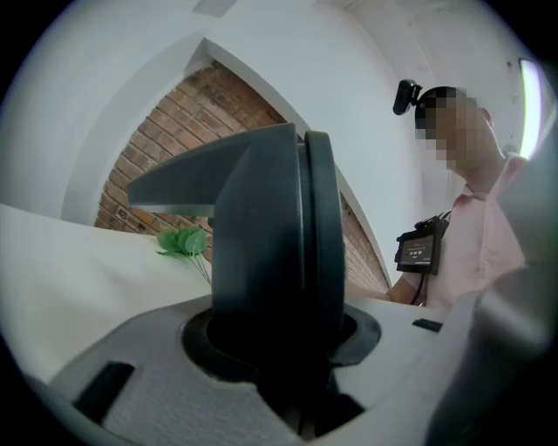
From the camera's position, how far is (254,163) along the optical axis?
2.60 inches

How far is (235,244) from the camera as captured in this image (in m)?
0.06

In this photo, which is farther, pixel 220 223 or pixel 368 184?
pixel 368 184

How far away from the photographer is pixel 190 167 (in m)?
0.07

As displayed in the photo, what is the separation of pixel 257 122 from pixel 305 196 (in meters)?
0.63

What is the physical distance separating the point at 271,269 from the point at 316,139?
75 millimetres

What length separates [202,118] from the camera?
0.41 metres

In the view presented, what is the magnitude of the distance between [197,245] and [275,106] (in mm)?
607

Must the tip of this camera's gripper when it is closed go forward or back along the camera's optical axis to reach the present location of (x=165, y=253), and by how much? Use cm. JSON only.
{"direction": "forward", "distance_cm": 18.2}

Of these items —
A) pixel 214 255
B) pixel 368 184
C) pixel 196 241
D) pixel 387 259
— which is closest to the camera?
pixel 214 255

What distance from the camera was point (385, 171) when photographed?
0.80 m

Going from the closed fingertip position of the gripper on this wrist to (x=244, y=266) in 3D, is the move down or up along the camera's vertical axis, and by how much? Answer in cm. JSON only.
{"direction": "up", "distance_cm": 3.2}

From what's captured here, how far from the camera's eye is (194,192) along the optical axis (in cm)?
7.1

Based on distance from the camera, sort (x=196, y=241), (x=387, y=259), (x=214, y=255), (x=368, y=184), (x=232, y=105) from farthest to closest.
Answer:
1. (x=387, y=259)
2. (x=368, y=184)
3. (x=232, y=105)
4. (x=196, y=241)
5. (x=214, y=255)

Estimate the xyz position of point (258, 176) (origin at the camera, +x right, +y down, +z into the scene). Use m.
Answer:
(-0.011, -0.023, 0.064)

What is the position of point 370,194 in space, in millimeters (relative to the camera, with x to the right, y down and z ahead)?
(599, -174, 758)

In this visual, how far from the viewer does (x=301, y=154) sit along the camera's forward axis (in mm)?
68

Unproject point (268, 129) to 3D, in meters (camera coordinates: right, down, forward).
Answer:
(-0.006, -0.055, 0.069)

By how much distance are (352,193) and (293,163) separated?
0.76 m

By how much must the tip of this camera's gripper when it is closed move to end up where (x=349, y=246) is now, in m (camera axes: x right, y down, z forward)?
(0.587, 0.169, 0.922)

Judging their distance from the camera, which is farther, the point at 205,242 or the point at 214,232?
the point at 205,242

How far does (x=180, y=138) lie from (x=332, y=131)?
0.65 meters

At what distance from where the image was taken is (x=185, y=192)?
0.240ft

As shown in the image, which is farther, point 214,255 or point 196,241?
point 196,241

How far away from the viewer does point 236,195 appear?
0.06m

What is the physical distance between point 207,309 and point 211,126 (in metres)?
0.62

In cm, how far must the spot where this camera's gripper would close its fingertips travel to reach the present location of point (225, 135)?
59.3
